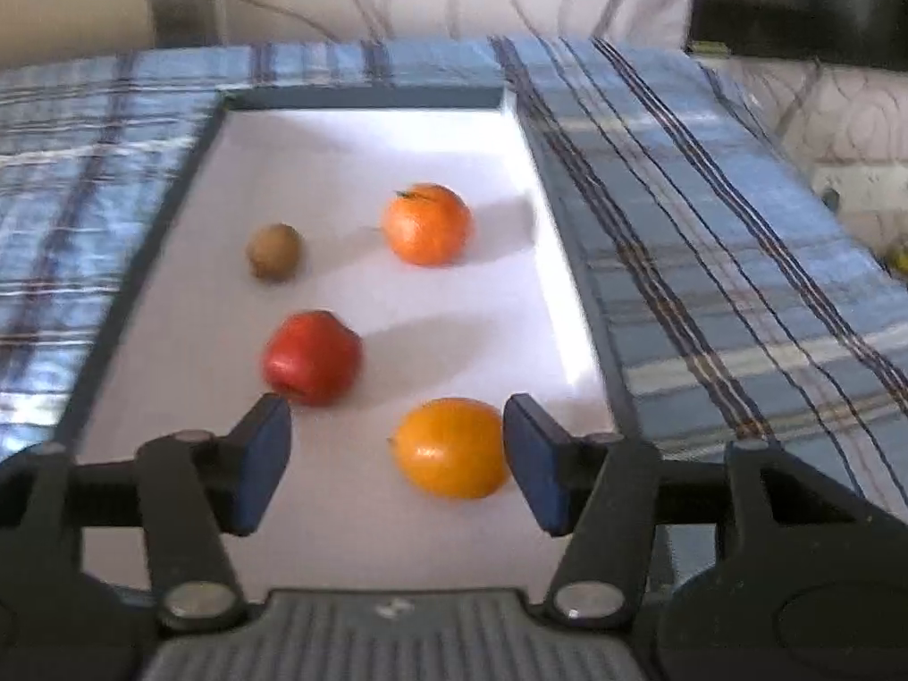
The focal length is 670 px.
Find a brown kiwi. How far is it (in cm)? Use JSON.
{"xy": [274, 251], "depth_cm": 28.1}
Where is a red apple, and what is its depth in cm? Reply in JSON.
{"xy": [312, 358], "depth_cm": 21.7}
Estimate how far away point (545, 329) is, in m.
0.266
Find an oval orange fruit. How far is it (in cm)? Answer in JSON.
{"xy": [450, 448], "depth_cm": 18.5}
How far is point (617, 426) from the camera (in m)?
0.182
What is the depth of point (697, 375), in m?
0.244
